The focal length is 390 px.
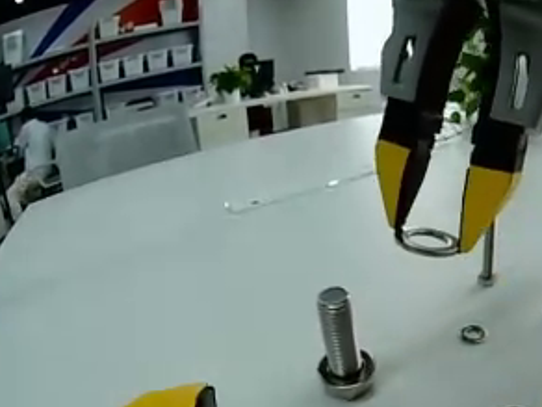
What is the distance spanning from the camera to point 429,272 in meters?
0.324

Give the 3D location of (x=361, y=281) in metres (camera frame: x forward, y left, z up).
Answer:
(0.337, -0.079, -0.069)

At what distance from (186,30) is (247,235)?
219.58 inches

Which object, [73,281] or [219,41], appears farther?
[219,41]

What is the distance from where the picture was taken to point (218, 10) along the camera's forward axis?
5391 millimetres

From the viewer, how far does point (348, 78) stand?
180.08 inches

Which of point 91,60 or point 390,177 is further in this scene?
point 91,60

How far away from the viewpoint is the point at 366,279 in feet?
1.106

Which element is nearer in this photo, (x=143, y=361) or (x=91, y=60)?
(x=143, y=361)

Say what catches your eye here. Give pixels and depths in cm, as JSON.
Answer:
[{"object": "small washers", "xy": [470, 335], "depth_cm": 23.5}]

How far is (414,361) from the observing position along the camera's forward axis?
0.745 ft

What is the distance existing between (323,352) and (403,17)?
0.216 meters

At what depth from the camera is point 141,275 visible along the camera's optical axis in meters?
0.429

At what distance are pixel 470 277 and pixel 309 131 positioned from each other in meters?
0.942

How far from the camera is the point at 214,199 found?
2.160 ft

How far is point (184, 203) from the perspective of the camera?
671 mm

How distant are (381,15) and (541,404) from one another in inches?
174.76

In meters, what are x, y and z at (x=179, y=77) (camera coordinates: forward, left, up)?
(5.369, 1.407, 1.766)
